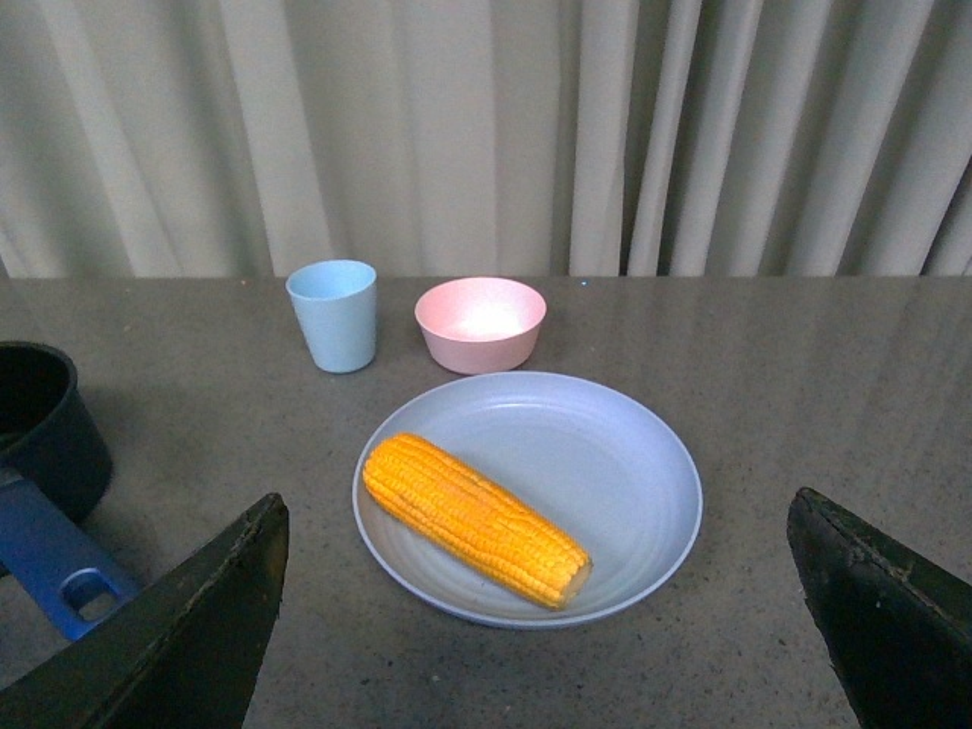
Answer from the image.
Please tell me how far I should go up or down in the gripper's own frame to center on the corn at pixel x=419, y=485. 7.1 in down
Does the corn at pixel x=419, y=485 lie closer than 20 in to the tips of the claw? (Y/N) Y
